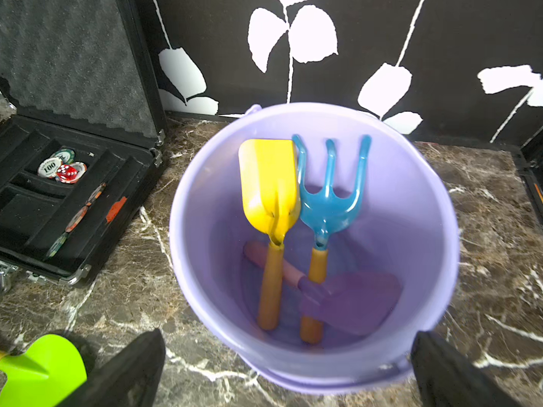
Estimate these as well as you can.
Suppose two copies of the purple bucket @ x=401, y=238 slid sideways at the same speed in opposite directions. Which way, left or right, is the one that exits the photo first going? right
Is the green shovel @ x=46, y=373 the wrong answer to 'which is more to the right in this image, the green shovel @ x=46, y=373 or the yellow shovel @ x=272, y=206?' yes
If this photo were flipped upside down, would the green shovel @ x=46, y=373 appear below the purple shovel @ x=353, y=300? no
With col = 1 - int(2 * x / width), which index would the purple shovel @ x=353, y=300 get, column 1 or column 0? column 0
